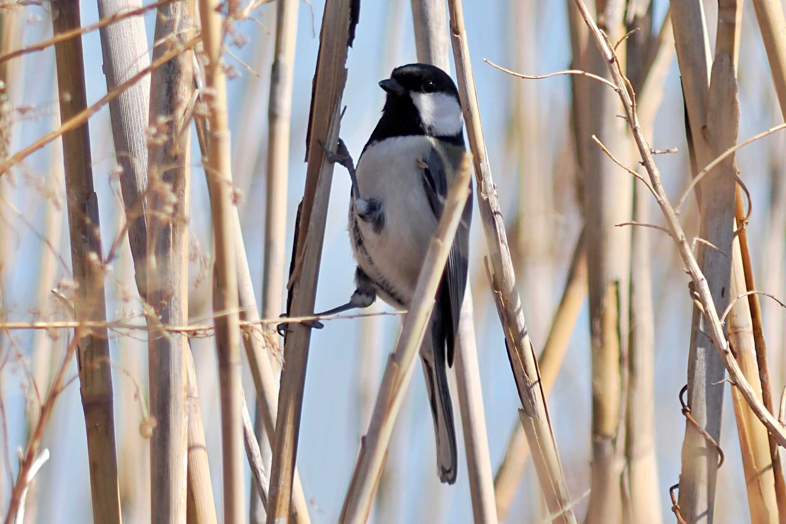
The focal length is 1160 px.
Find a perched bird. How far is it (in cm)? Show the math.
Pixel: (410, 221)
Endpoints: (404, 66), (445, 481)
Apparent size = √((445 - 404)² + (481 - 66)²) = 417 px
Physical size ≈ 14.8 cm
Depth = focal length × physical size / apparent size = 1160 × 14.8 / 417 = 41.2 cm
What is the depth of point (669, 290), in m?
0.403
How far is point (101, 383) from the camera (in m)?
0.269
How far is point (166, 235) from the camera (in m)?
0.263
